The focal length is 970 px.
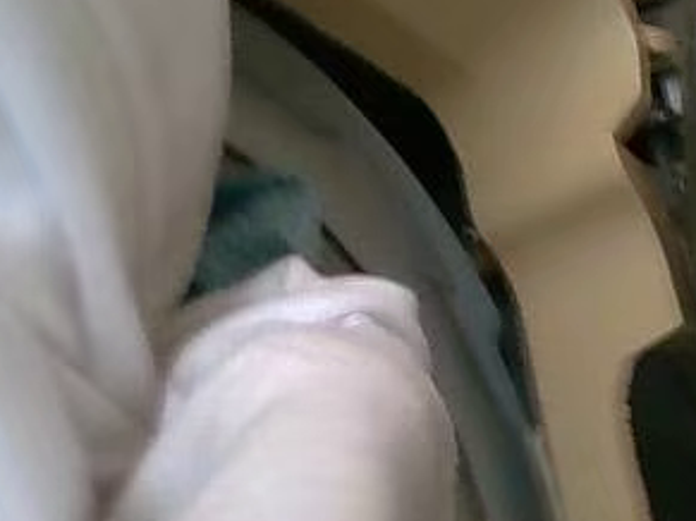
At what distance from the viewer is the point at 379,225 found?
403mm

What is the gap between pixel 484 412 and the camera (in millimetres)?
386

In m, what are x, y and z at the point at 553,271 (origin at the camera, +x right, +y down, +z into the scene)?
(0.083, 0.004, 0.383)

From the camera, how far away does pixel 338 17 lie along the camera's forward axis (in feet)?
1.209

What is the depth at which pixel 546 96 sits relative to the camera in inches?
14.68

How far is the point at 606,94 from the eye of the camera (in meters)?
0.357

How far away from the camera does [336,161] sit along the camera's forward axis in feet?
1.328

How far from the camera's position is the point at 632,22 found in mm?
355

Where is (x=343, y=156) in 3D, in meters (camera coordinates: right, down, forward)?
(-0.001, -0.043, 0.406)

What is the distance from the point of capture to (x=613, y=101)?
0.356 m

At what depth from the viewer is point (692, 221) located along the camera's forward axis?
13.77 inches

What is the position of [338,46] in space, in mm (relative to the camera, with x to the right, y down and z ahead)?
(-3, -84, 387)
